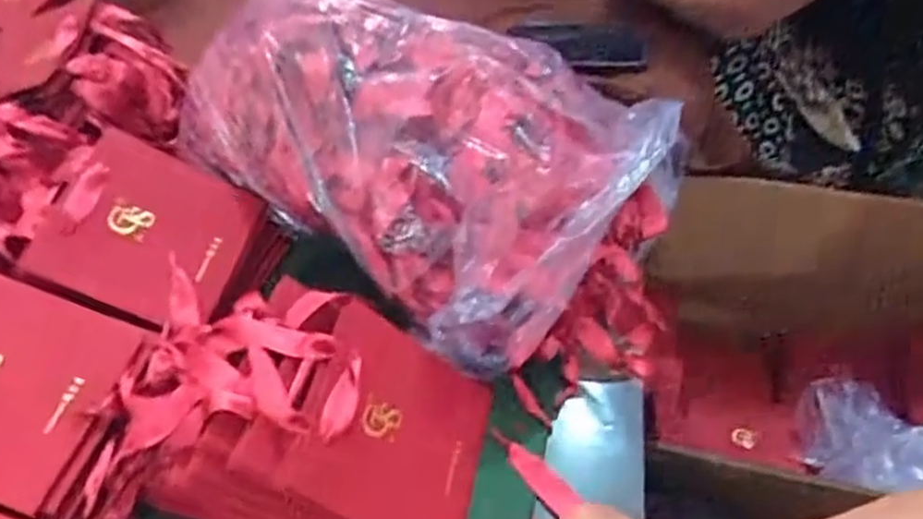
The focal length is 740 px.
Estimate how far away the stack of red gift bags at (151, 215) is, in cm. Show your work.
Endpoints: (93, 149), (287, 243)
Physical size ≈ 17.6 cm
Size in the image = √((287 - 93)² + (243 - 149)²) = 216 px
Depth = focal length × physical size / size in the image = 740 × 17.6 / 216 = 60.3 cm
